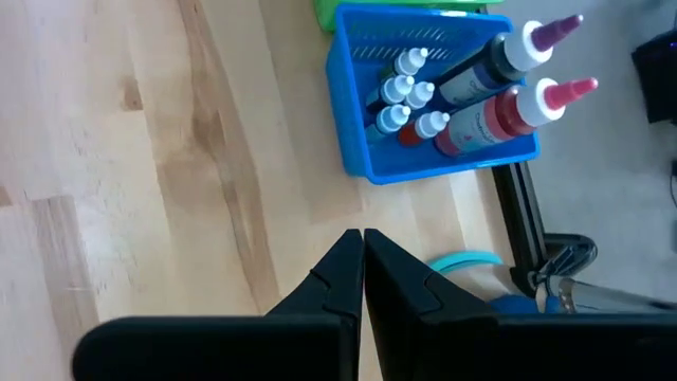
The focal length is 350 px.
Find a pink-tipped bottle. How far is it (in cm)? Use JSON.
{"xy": [504, 118], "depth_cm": 22.7}
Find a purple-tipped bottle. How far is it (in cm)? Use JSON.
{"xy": [518, 51], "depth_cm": 21.4}
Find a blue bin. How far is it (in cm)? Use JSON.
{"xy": [379, 30], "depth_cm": 23.7}
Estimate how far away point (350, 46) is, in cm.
24.9
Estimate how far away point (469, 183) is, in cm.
30.7
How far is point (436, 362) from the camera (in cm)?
5.0
